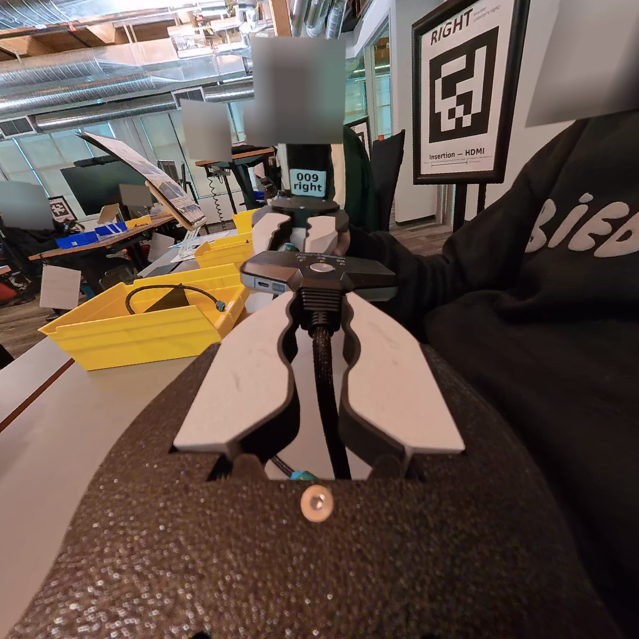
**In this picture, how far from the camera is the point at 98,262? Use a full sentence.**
The camera sees the point at 98,262 at a depth of 9.9 feet.

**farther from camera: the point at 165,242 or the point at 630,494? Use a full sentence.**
Between the point at 165,242 and the point at 630,494, the greater distance from the camera belongs to the point at 165,242.

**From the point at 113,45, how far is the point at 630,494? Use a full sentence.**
As the crow flies, the point at 113,45 to the point at 630,494 is 21.2 feet.

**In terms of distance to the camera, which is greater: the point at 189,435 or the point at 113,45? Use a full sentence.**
Comparing the point at 189,435 with the point at 113,45, the object at greater depth is the point at 113,45.

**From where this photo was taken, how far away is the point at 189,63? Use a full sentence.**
Measured from the camera, the point at 189,63 is 14.5 feet away.

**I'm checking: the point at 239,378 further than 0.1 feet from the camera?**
Yes.

